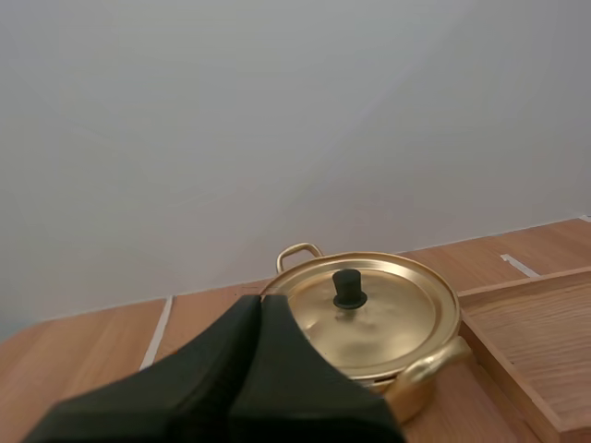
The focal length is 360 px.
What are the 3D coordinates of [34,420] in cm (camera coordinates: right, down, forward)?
(-24.7, 19.1, 33.4)

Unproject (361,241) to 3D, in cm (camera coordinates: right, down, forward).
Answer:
(8.7, 3.6, 51.1)

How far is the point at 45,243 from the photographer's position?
0.46 metres

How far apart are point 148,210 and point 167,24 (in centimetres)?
22.0

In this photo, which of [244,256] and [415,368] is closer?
[415,368]

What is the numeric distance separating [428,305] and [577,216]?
40.4 cm

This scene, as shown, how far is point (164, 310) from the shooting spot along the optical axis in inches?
18.80

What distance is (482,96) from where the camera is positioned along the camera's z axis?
0.46 metres

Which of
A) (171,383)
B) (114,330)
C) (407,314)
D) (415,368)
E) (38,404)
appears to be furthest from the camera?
(114,330)

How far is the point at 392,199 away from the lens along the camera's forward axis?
19.43 inches

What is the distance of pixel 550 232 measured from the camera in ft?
1.67

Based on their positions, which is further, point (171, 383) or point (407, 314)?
point (407, 314)

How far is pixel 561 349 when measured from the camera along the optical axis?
303 mm

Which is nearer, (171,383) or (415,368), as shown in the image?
(171,383)

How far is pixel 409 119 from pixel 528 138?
0.17 m

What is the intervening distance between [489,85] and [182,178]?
406mm

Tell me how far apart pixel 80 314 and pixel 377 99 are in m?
0.49

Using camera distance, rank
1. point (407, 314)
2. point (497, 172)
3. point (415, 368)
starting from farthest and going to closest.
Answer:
point (497, 172) > point (407, 314) > point (415, 368)

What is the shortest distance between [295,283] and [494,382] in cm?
18.7

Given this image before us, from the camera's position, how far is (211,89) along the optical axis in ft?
1.37

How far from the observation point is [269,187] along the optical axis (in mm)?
468

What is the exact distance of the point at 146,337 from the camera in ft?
1.40

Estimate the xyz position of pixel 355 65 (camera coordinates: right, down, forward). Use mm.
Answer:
(67, -179, 427)
